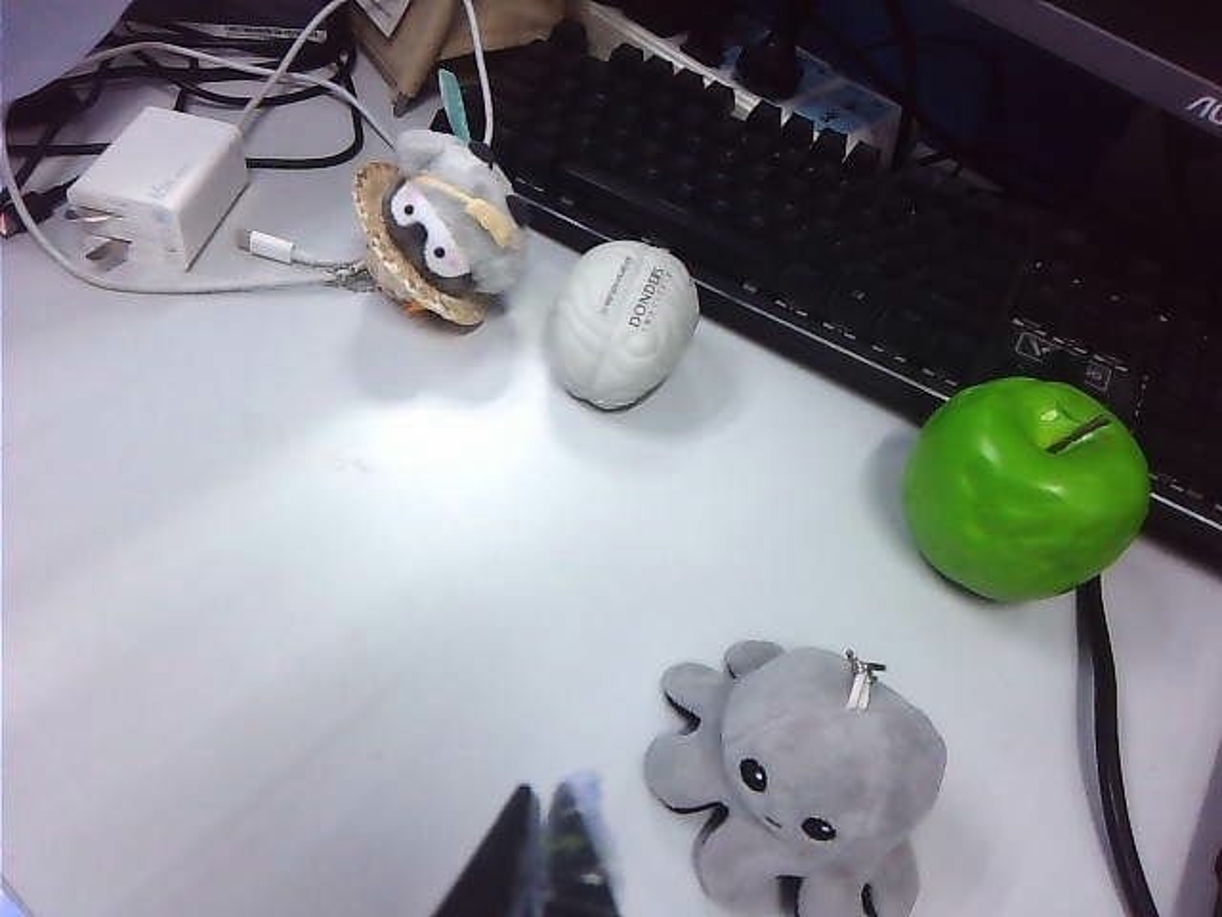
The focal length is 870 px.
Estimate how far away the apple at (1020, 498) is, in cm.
31.7
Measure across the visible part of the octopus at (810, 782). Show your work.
Real size ≈ 8.4 cm
Edge pixels: (645, 759), (935, 800)
Size in pixels = √((935 − 645)² + (800 − 759)²) = 293 px
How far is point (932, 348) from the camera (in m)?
0.377
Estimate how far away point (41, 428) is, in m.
0.307
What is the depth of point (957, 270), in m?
0.405
